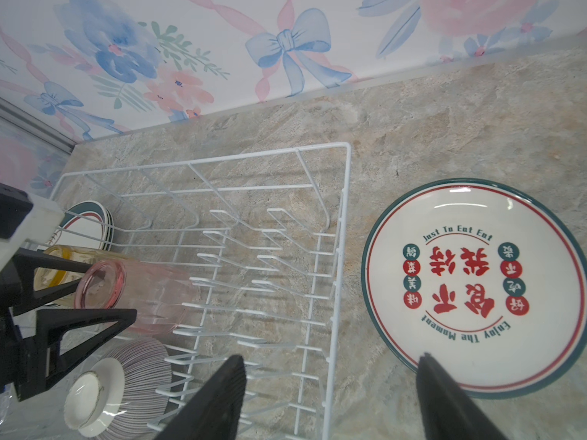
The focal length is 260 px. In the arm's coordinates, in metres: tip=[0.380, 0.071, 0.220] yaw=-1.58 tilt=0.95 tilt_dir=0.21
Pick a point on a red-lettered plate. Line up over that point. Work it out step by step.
Red-lettered plate: pixel (475, 283)
Spot straight below the gripper: (385, 359)
Gap right in the image ≈ 0.099 m
Gap up in the image ≈ 0.065 m
Image right, in the arm's axes = (cos(yaw), sin(yaw)) = (cos(-1.58), sin(-1.58)) = (-0.009, -1.000)
Image up, in the arm's axes = (-sin(yaw), cos(yaw)) = (1.000, -0.009)
Move = gap right × image right + gap up × image up = 0.099 × (-0.009, -1.000) + 0.065 × (1.000, -0.009) = (0.064, -0.100) m
New position = tip + move = (0.380, 0.071) + (0.064, -0.100) = (0.444, -0.029) m
Length of the move = √(0.064² + (-0.100)²) = 0.119 m
Lined up before moving (within 0.02 m)? 0.119 ≥ 0.02, so no
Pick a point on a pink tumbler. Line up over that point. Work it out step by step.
Pink tumbler: pixel (142, 296)
Spot straight below the gripper: (385, 359)
Gap right in the image ≈ -0.258 m
Gap up in the image ≈ 0.063 m
Image right, in the arm's axes = (cos(yaw), sin(yaw)) = (cos(-1.58), sin(-1.58)) = (-0.009, -1.000)
Image up, in the arm's axes = (-sin(yaw), cos(yaw)) = (1.000, -0.009)
Move = gap right × image right + gap up × image up = -0.258 × (-0.009, -1.000) + 0.063 × (1.000, -0.009) = (0.065, 0.257) m
New position = tip + move = (0.380, 0.071) + (0.065, 0.257) = (0.445, 0.328) m
Length of the move = √(0.065² + 0.257²) = 0.265 m
Lined up before moving (within 0.02 m)? 0.265 ≥ 0.02, so no
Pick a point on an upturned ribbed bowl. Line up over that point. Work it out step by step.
Upturned ribbed bowl: pixel (118, 386)
Spot straight below the gripper: (385, 359)
Gap right in the image ≈ -0.279 m
Gap up in the image ≈ -0.024 m
Image right, in the arm's axes = (cos(yaw), sin(yaw)) = (cos(-1.58), sin(-1.58)) = (-0.009, -1.000)
Image up, in the arm's axes = (-sin(yaw), cos(yaw)) = (1.000, -0.009)
Move = gap right × image right + gap up × image up = -0.279 × (-0.009, -1.000) + (-0.024) × (1.000, -0.009) = (-0.021, 0.279) m
New position = tip + move = (0.380, 0.071) + (-0.021, 0.279) = (0.359, 0.350) m
Length of the move = √((-0.021)² + 0.279²) = 0.280 m
Lined up before moving (within 0.02 m)? 0.280 ≥ 0.02, so no
